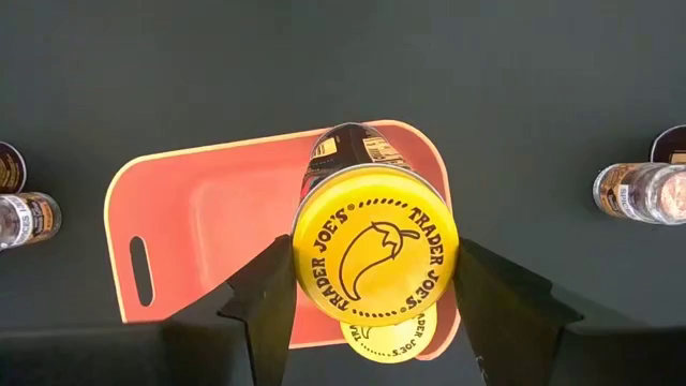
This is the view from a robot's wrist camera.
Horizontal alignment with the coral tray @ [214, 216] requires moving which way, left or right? left
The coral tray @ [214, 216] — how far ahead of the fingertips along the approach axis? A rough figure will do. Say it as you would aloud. one hundred sixty-three millimetres
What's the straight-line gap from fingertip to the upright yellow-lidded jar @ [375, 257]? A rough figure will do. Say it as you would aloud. thirteen millimetres
